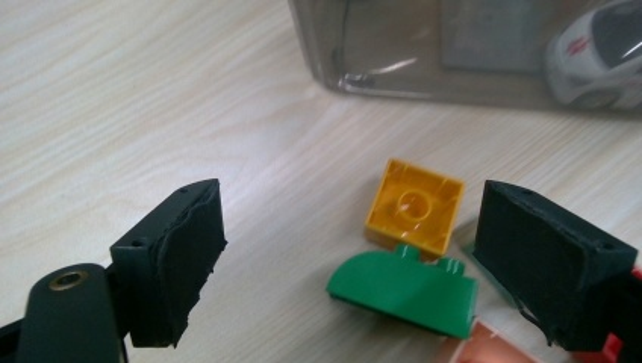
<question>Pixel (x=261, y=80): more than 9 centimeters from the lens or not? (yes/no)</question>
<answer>yes</answer>
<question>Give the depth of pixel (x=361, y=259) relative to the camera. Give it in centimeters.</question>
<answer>~11.5 centimeters</answer>
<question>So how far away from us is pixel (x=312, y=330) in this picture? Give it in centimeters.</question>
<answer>~13.6 centimeters</answer>
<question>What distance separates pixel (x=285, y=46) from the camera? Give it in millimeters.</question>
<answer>~196 millimeters</answer>
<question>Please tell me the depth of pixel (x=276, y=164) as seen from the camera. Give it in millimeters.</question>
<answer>~167 millimeters</answer>
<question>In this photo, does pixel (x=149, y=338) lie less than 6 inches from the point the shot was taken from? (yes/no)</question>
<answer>yes</answer>
